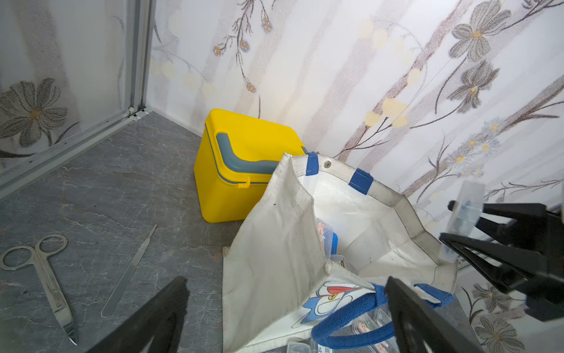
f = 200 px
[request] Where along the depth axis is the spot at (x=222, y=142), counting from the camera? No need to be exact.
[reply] 0.32 m.
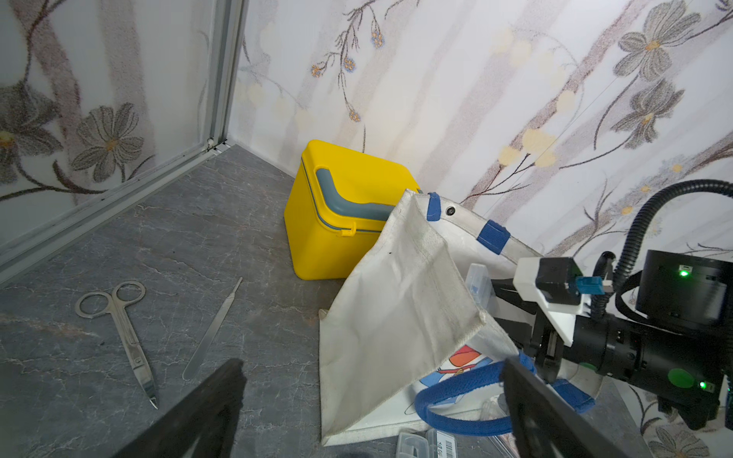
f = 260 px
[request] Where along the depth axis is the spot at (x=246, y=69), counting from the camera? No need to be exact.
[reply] 0.48 m.
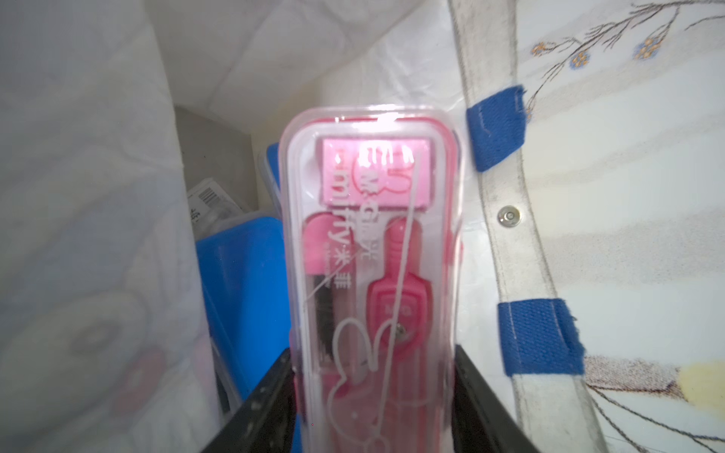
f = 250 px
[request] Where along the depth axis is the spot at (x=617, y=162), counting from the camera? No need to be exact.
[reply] 0.28 m.
